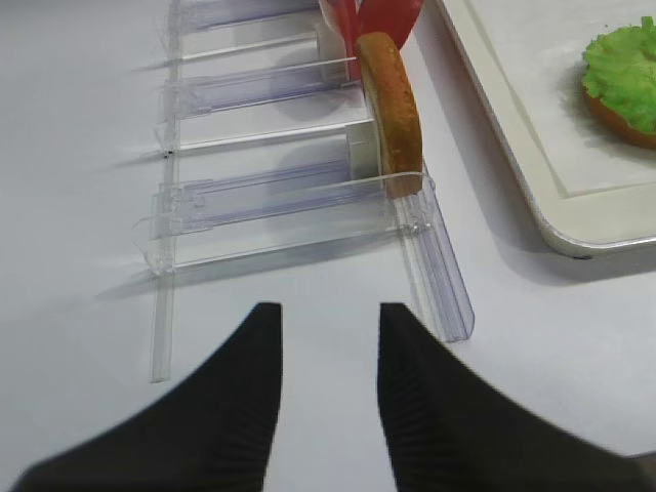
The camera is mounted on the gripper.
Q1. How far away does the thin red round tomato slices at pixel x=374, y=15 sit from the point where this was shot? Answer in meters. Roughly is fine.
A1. 0.31 meters

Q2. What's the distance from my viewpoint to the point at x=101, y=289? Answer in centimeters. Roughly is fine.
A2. 31 centimeters

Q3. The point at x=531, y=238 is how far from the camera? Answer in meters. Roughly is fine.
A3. 0.30 meters

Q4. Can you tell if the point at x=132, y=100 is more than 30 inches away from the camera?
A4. nope

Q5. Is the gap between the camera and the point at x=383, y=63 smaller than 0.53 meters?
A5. yep

